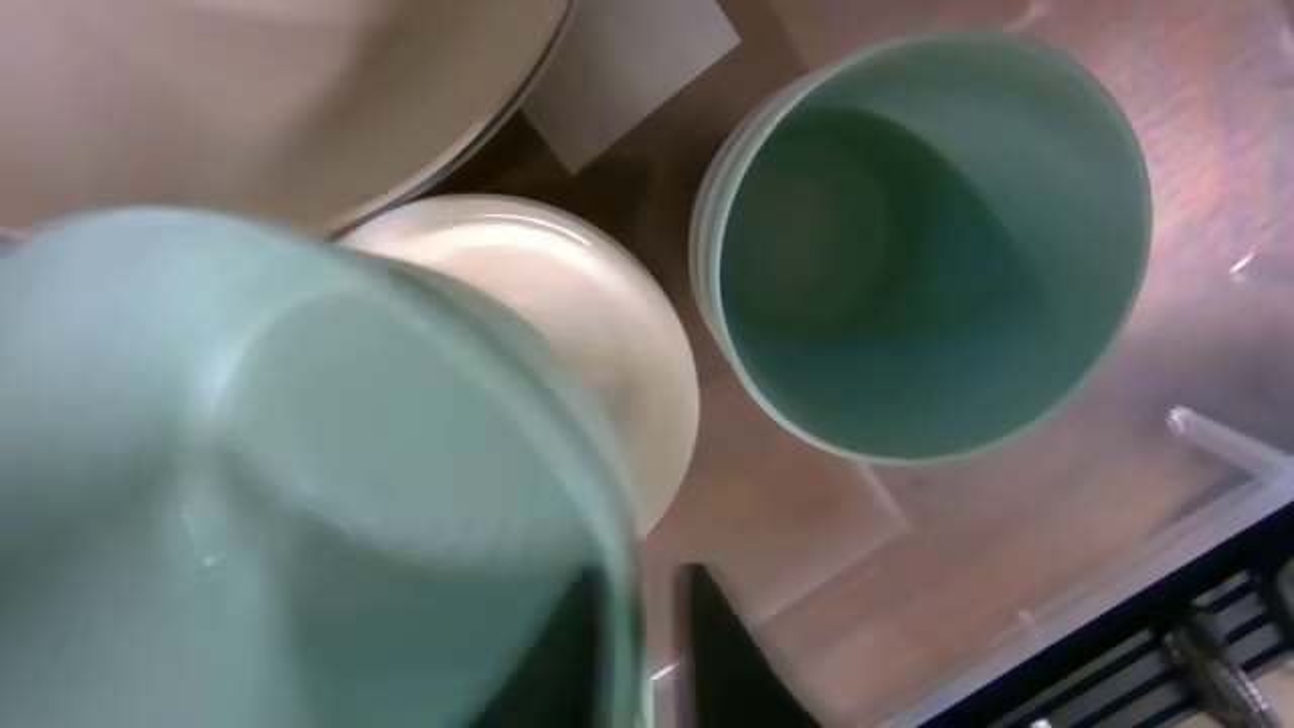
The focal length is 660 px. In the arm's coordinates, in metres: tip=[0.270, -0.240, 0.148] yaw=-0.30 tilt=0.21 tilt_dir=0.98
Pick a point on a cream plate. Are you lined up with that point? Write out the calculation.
Cream plate: at (306, 102)
Spot straight below the gripper: (624, 379)
Offset right in the image ≈ -0.090 m
Offset up in the image ≈ 0.082 m
Image right, in the arm's axes = (cos(yaw), sin(yaw)) = (cos(-0.30), sin(-0.30)) = (0.955, -0.296)
Image up, in the arm's axes = (-sin(yaw), cos(yaw)) = (0.296, 0.955)
Move = offset right * image right + offset up * image up = -0.090 * (0.955, -0.296) + 0.082 * (0.296, 0.955) = (-0.062, 0.105) m
Target = tip + move = (0.270, -0.240) + (-0.062, 0.105) = (0.208, -0.135) m
Length of the move = sqrt((-0.062)^2 + 0.105^2) = 0.122 m
Lined up (within 0.02 m)? 0.122 >= 0.02, so no
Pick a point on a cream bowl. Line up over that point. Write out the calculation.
Cream bowl: at (589, 304)
Spot straight below the gripper: (624, 379)
Offset right in the image ≈ -0.011 m
Offset up in the image ≈ 0.024 m
Image right, in the arm's axes = (cos(yaw), sin(yaw)) = (cos(-0.30), sin(-0.30)) = (0.955, -0.296)
Image up, in the arm's axes = (-sin(yaw), cos(yaw)) = (0.296, 0.955)
Move = offset right * image right + offset up * image up = -0.011 * (0.955, -0.296) + 0.024 * (0.296, 0.955) = (-0.003, 0.026) m
Target = tip + move = (0.270, -0.240) + (-0.003, 0.026) = (0.267, -0.214) m
Length of the move = sqrt((-0.003)^2 + 0.026^2) = 0.026 m
Lined up before the move (within 0.02 m)? 0.026 >= 0.02, so no
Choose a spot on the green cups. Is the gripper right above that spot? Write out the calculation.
Green cups: at (910, 223)
Spot straight below the gripper: (624, 379)
Offset right in the image ≈ 0.079 m
Offset up in the image ≈ 0.050 m
Image right, in the arm's axes = (cos(yaw), sin(yaw)) = (cos(-0.30), sin(-0.30)) = (0.955, -0.296)
Image up, in the arm's axes = (-sin(yaw), cos(yaw)) = (0.296, 0.955)
Move = offset right * image right + offset up * image up = 0.079 * (0.955, -0.296) + 0.050 * (0.296, 0.955) = (0.090, 0.024) m
Target = tip + move = (0.270, -0.240) + (0.090, 0.024) = (0.360, -0.216) m
Length of the move = sqrt(0.090^2 + 0.024^2) = 0.093 m
Lined up (within 0.02 m)? 0.093 >= 0.02, so no
